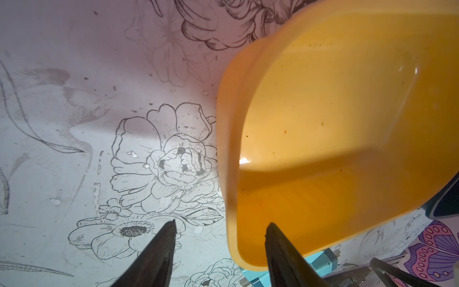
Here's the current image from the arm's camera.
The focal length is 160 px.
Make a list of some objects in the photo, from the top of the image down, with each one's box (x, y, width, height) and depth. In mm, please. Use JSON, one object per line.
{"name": "teal plastic object", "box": [240, 248, 97, 39], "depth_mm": 285}
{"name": "black plastic object", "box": [370, 258, 68, 29], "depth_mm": 220}

